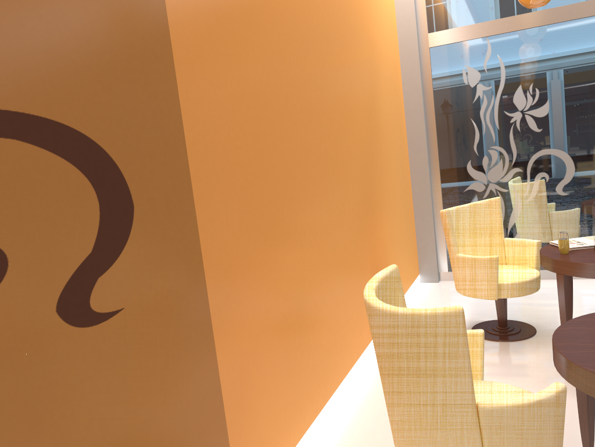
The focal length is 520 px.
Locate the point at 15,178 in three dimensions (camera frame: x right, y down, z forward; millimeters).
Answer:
(-689, -108, 1258)

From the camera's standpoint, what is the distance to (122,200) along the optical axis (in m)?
1.59

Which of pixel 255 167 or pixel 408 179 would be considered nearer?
pixel 255 167

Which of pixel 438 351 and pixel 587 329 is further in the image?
pixel 587 329

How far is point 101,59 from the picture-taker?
154 centimetres

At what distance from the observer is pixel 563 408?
5.66ft

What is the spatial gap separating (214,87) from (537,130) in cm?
406

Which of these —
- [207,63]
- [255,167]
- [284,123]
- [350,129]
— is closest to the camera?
[207,63]

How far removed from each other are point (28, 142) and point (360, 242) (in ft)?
9.08

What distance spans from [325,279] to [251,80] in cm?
129

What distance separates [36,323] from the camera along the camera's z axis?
1.29 metres

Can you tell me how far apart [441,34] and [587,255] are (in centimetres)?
293

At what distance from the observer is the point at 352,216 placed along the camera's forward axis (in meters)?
3.67

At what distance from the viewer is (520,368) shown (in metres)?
3.39

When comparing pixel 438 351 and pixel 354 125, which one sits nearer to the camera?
pixel 438 351

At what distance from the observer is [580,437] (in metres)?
2.56

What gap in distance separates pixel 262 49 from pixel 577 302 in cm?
361

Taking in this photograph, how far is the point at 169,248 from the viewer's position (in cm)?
178

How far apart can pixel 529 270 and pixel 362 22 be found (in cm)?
237

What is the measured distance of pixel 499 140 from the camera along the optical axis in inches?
207

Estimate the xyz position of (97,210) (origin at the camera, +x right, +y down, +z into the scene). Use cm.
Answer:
(-58, -4, 149)

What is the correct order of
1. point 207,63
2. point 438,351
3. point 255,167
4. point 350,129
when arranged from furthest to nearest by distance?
1. point 350,129
2. point 255,167
3. point 207,63
4. point 438,351

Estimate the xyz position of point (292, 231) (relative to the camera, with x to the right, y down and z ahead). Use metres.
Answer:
(-0.03, 0.04, 2.72)
